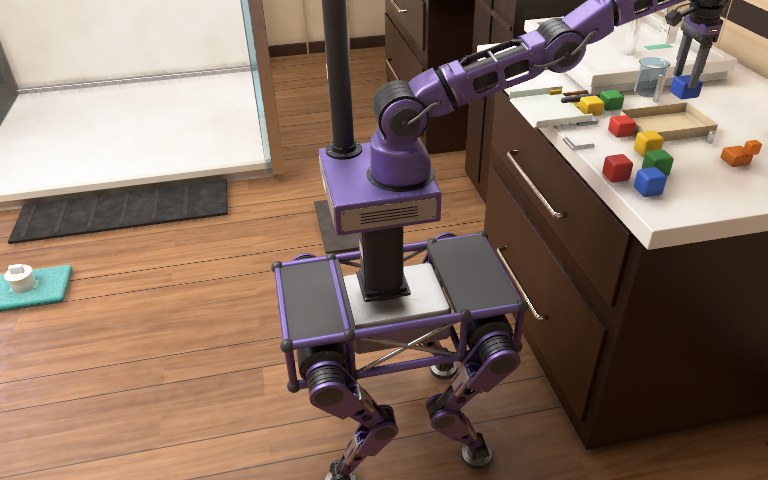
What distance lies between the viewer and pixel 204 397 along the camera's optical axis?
2.111 metres

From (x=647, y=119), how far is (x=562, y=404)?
36.22 inches

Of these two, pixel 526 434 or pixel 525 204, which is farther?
pixel 525 204

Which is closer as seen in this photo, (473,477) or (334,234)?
(473,477)

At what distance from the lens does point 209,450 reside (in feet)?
6.389

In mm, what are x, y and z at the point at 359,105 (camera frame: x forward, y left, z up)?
(3877, 149, 816)

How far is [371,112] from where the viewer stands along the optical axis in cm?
379.6

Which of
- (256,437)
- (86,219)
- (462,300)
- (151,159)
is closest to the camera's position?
(462,300)

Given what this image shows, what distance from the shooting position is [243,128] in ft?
11.597

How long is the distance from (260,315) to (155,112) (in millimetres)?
1873

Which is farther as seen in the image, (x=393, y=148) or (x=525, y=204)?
(x=525, y=204)

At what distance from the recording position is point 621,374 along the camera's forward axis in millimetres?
1725

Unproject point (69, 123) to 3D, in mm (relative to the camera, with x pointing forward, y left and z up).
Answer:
(3633, 1788, 662)

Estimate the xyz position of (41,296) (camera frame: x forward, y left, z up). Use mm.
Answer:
(2489, 1334, -220)

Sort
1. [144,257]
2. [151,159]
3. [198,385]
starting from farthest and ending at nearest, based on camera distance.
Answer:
[151,159] > [144,257] > [198,385]

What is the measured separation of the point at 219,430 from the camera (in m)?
2.005

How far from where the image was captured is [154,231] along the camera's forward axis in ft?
9.424

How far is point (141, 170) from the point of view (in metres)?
3.191

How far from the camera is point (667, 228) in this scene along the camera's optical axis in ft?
4.351

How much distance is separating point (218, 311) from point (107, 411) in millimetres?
535

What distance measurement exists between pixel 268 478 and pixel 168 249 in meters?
1.260

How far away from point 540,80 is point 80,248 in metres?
2.052

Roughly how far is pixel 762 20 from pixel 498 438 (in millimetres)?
1482
